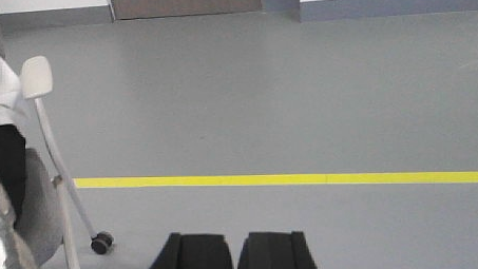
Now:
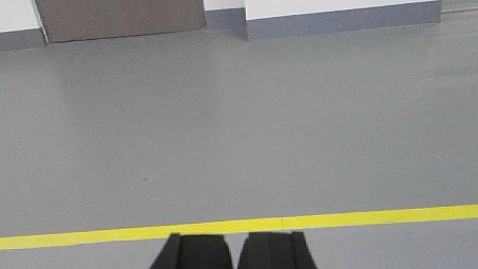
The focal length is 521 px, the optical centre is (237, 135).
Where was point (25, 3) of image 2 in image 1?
out of view
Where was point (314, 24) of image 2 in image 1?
[366, 8]
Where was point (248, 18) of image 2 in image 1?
[302, 0]
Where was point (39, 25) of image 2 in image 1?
[108, 3]
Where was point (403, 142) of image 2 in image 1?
[444, 116]
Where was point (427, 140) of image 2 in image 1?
[467, 115]
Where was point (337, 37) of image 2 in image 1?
[387, 21]
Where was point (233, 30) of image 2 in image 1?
[287, 11]
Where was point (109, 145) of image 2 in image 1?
[170, 108]
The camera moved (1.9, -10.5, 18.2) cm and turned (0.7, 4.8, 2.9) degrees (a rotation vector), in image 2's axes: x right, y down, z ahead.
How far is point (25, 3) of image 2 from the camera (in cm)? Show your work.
In image 1: out of view, so can't triangulate
Depth by eye ≈ 296.5 cm
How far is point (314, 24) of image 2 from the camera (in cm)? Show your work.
In image 1: (366, 8)
Lens distortion: small
With the camera's turn undone = (366, 8) rotated by (-0.7, -4.8, -2.9) degrees = (314, 12)
Disparity in y = 12 - 24 = -12 px
Pixels from centre = 12 - 135 = -123 px
Depth = (focal length · move down - pixels from centre · move ahead) / disparity = (521 · (-10.5) - (-123) · 18.2) / (-12) = (-5470.5 - (-2238.6)) / (-12) = -3231.9 / (-12) = 269.3 cm
